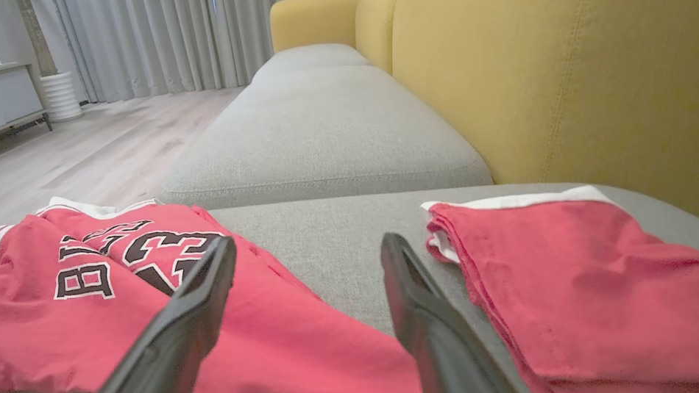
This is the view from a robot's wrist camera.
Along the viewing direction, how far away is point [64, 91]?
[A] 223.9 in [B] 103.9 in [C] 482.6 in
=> B
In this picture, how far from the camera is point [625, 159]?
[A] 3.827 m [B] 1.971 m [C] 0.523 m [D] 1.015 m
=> C
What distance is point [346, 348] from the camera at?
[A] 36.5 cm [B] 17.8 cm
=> B
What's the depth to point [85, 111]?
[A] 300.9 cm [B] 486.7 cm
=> A
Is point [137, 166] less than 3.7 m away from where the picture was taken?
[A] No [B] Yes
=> B
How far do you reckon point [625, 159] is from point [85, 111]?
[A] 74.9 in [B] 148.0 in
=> B
